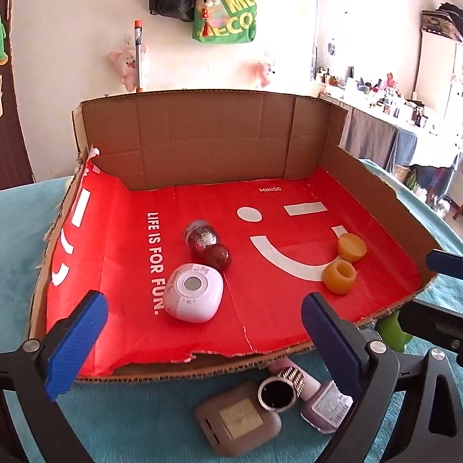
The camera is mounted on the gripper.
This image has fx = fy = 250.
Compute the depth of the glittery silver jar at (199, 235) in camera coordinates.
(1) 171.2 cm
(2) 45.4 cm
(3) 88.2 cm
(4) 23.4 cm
(4)
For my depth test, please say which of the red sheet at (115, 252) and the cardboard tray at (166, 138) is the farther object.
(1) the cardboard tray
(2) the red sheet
(1)
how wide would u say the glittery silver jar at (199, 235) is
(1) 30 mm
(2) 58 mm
(1)
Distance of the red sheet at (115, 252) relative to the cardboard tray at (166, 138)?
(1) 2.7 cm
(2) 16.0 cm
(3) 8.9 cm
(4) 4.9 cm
(2)
